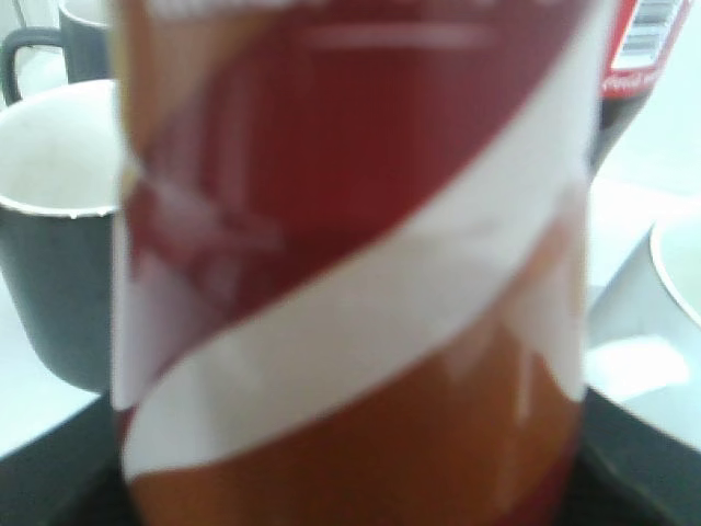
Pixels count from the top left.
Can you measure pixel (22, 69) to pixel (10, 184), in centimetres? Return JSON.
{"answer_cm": 23.0}

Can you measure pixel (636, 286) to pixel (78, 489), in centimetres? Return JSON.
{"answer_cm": 14.3}

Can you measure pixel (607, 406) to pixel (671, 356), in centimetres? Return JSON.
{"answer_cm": 7.0}

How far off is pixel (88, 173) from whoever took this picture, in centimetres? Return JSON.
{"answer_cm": 20.8}

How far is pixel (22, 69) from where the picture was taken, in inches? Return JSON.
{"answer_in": 13.9}

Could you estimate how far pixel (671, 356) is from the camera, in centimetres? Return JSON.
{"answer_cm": 13.8}

